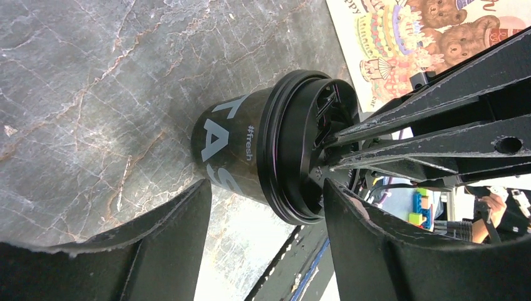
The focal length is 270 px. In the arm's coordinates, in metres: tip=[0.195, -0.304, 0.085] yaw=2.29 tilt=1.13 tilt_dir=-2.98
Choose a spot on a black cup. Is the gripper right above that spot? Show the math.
Black cup: pixel (260, 132)
Going straight down, the gripper lands at: (266, 185)
Gap right in the image ≈ -0.011 m
Gap up in the image ≈ 0.028 m
Image right, in the arm's axes = (cos(yaw), sin(yaw)) = (cos(2.29), sin(2.29)) = (-0.659, 0.752)
Image up, in the arm's axes = (-sin(yaw), cos(yaw)) = (-0.752, -0.659)
Move = gap right * image right + gap up * image up = -0.011 * (-0.659, 0.752) + 0.028 * (-0.752, -0.659) = (-0.014, -0.027) m
Target = tip + move = (0.195, -0.304) + (-0.014, -0.027) = (0.181, -0.331) m
Distance to move = sqrt((-0.014)^2 + (-0.027)^2) = 0.030 m
Lined up (within 0.02 m)? 0.030 >= 0.02, so no
